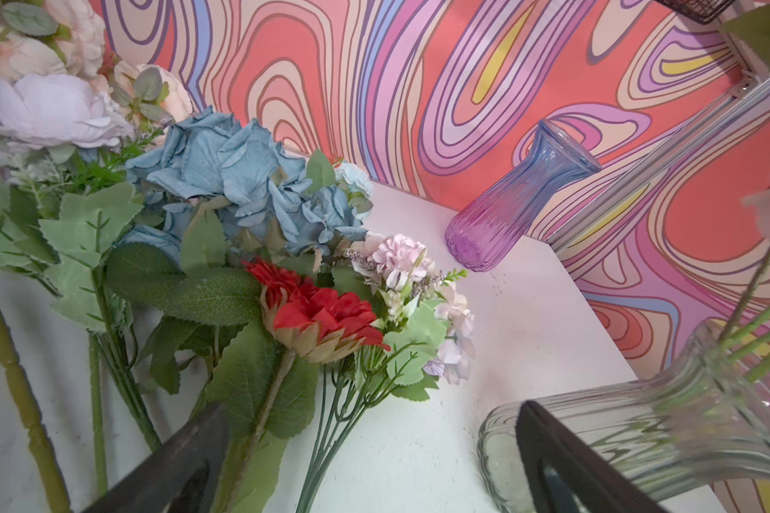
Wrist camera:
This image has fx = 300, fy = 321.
Would a student be correct in claiming the camera is closer to the green stem located at [24, 391] than to the vase located at [486, 230]?
A) yes
B) no
Answer: A
To line the green stem located at [24, 391] up vertically with the vase located at [486, 230] in the picture, must the green stem located at [24, 391] slide to the right?
A) no
B) yes
Answer: B
To put a marker next to the green stem located at [24, 391] on the side farthest from the vase located at [486, 230], should it go on the right or left of the green stem located at [24, 391] in the photo?
A) left
B) right
Answer: A
Switching sharp focus from the vase located at [486, 230] to the green stem located at [24, 391], should the focus distance move nearer or farther?
A) farther
B) nearer
Answer: B
